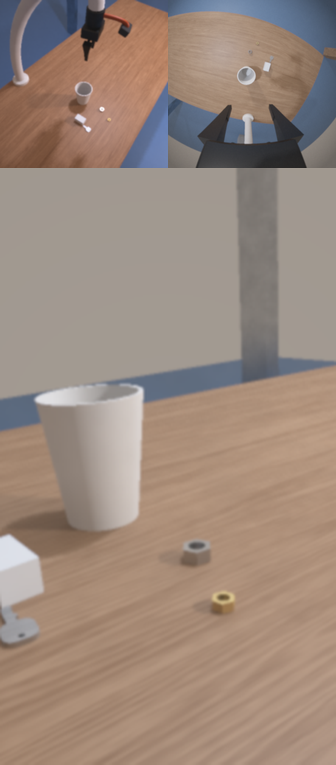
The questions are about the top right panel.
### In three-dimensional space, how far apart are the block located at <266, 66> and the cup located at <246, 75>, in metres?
0.135 m

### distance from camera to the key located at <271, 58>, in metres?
0.466 m

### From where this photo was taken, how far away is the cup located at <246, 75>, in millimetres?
495 mm

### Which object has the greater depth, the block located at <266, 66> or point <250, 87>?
Point <250, 87>

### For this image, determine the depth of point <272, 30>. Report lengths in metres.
0.402 m

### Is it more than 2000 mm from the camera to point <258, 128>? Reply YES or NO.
NO

